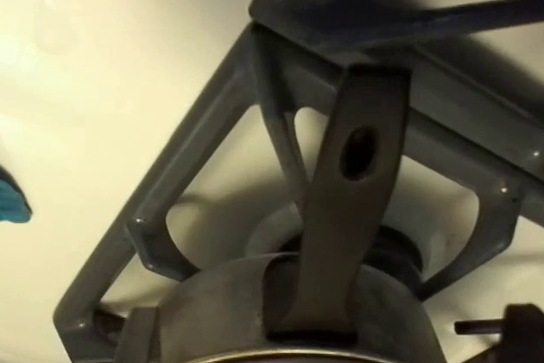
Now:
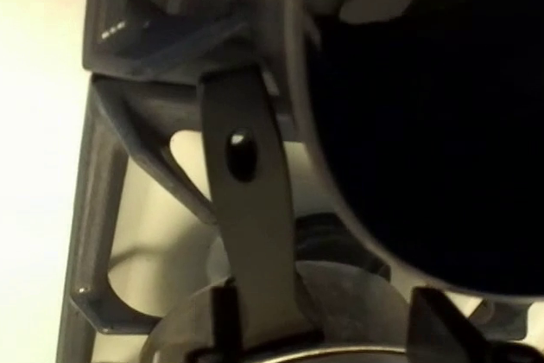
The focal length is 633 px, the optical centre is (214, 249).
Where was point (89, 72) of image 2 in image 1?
[251, 18]
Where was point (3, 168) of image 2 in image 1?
[121, 79]
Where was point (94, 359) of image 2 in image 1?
[112, 286]
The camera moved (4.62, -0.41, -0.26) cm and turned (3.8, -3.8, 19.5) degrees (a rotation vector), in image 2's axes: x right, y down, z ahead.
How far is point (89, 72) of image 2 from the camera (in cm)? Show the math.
Same point in image 1: (251, 18)
Lens distortion: small
Without the rotation = (251, 18) rotated by (-3.8, 3.8, -19.5) degrees = (220, 57)
Disparity in x = 220 - 89 = 131 px
Pixels from centre = 220 - 214 = 6 px
Depth = (focal length · move right - pixels from centre · move ahead) / disparity = (633 · 4.62 - 6 · (-0.26)) / 131 = (2924.46 - (-1.56)) / 131 = 2926.02 / 131 = 22.3 cm
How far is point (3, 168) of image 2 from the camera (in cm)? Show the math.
Same point in image 1: (121, 79)
Lens distortion: small
Without the rotation = (121, 79) rotated by (-3.8, 3.8, -19.5) degrees = (121, 157)
Disparity in x = 121 - 3 = 118 px
Pixels from centre = 121 - 214 = -93 px
Depth = (focal length · move right - pixels from centre · move ahead) / disparity = (633 · 4.62 - (-93) · (-0.26)) / 118 = (2924.46 - 24.18) / 118 = 2900.28 / 118 = 24.6 cm
